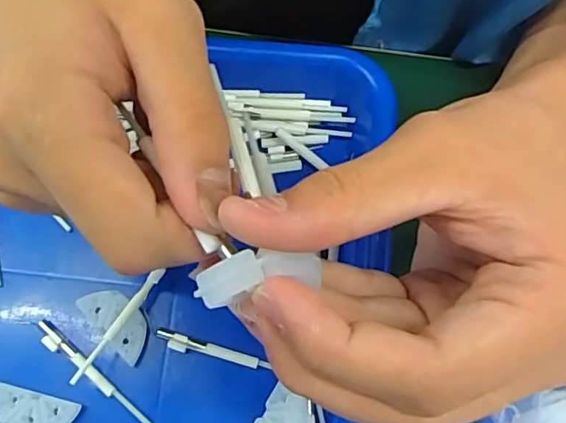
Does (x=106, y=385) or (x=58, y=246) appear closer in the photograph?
(x=106, y=385)

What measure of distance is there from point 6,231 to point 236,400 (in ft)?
0.46

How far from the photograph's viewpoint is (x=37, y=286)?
0.25 metres

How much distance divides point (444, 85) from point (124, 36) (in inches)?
8.02

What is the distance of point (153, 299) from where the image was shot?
24.2 cm

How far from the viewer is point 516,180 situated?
148 millimetres

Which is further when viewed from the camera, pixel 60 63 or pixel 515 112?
pixel 515 112

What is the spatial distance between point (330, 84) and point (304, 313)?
0.17 meters

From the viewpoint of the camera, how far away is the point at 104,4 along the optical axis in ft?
0.49

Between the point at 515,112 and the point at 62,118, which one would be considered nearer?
the point at 62,118

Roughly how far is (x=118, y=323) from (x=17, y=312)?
0.181ft

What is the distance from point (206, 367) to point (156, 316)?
1.29 inches

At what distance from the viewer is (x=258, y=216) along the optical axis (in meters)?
0.13

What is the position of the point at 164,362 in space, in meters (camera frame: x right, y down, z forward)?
(-0.054, 0.068, 0.237)

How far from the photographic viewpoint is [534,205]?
145 millimetres

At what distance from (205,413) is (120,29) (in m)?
0.16

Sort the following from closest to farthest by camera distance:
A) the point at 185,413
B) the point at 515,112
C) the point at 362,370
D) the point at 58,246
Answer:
the point at 362,370 → the point at 515,112 → the point at 185,413 → the point at 58,246

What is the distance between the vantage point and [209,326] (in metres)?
0.24

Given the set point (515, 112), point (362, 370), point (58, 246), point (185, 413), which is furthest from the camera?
point (58, 246)

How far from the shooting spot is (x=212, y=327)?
0.24m

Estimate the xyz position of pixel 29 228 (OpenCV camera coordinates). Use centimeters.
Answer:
(-12.6, 0.8, 25.8)

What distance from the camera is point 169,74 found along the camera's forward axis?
0.470 feet

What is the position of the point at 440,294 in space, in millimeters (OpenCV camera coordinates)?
(48, 26, 169)
